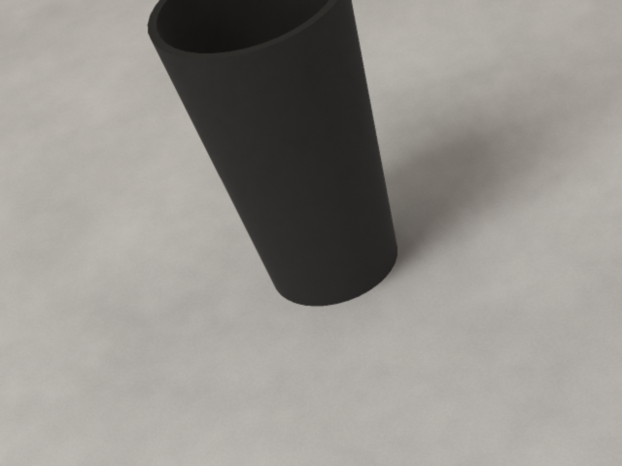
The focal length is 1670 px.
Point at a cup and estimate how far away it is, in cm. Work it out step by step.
Position in the image: (287, 135)
Opposite edges: (211, 159), (374, 128)
Size in the image = √((374 - 211)² + (159 - 128)²) = 166 px
Real size ≈ 5.5 cm
Depth = focal length · real size / size in the image = 1670 · 5.5 / 166 = 55.3 cm
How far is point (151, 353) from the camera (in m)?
0.585
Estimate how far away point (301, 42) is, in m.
0.510
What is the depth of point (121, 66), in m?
0.750
